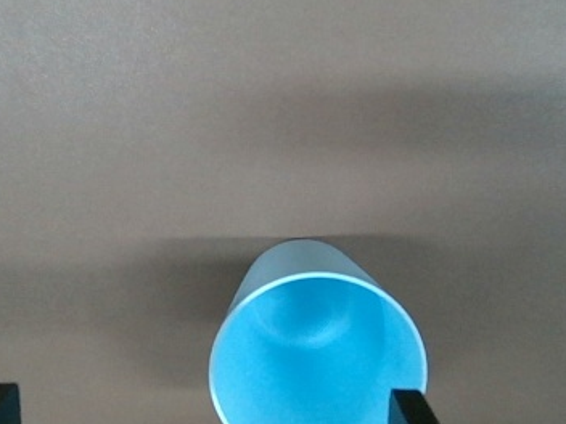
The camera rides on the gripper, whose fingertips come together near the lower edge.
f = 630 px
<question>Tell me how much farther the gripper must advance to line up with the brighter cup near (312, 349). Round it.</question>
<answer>5 in</answer>
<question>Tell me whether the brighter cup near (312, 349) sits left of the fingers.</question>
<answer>Nope</answer>
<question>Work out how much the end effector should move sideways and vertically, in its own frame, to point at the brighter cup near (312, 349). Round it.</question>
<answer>Right by 2 in, then down by 1 in</answer>
